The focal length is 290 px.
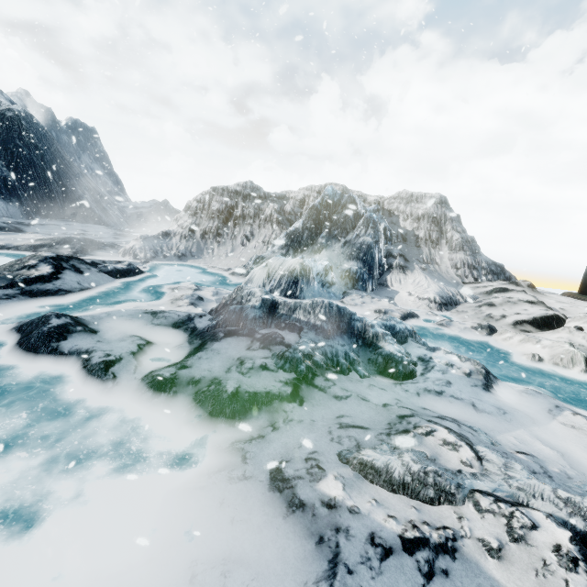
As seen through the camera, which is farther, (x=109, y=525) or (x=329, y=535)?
(x=109, y=525)

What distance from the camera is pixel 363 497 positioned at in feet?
9.90

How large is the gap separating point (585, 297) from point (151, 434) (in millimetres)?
17670

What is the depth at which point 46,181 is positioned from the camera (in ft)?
94.1

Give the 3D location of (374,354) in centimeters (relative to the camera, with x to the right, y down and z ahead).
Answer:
(172, 129, 623)

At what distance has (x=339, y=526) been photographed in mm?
2721

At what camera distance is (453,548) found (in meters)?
2.58

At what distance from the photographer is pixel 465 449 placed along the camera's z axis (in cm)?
368

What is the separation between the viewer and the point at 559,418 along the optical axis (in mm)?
5137

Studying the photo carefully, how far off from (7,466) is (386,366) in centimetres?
582

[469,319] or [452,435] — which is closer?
[452,435]

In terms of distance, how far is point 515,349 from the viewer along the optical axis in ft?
27.8

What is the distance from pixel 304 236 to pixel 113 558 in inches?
576

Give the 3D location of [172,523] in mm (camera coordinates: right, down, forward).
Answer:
(-1177, 2243, 2865)

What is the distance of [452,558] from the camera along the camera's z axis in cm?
251

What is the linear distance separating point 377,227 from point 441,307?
6.08 m

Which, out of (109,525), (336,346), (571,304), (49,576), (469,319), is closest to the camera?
(49,576)

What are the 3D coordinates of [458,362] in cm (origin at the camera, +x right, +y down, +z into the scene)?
(359, 151, 641)

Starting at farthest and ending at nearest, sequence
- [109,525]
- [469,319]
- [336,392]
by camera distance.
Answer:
[469,319] → [336,392] → [109,525]

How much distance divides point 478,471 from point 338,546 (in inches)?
78.0

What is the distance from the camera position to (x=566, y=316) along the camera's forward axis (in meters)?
9.77

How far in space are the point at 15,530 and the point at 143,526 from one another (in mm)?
1161

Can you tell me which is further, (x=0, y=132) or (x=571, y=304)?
(x=0, y=132)
